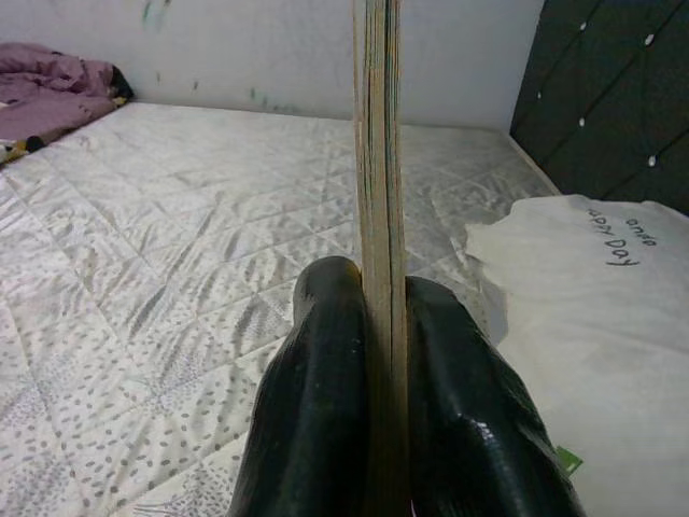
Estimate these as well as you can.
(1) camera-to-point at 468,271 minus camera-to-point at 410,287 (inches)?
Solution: 27.6 in
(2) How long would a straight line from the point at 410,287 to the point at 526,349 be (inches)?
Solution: 18.6 in
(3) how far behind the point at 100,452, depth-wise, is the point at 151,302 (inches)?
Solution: 7.6 in
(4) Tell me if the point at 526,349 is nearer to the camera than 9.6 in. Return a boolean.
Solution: false
